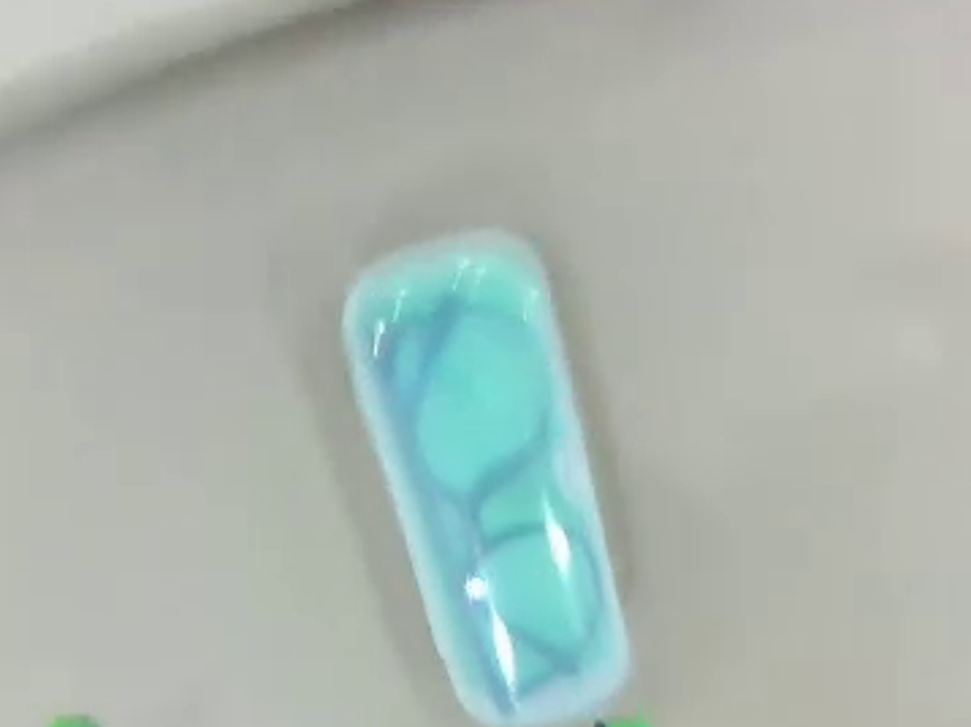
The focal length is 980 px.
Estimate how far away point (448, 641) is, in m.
0.318
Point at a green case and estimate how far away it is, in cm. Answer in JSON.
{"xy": [489, 516], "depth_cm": 30.4}
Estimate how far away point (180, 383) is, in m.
0.311
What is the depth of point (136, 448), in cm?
31.8
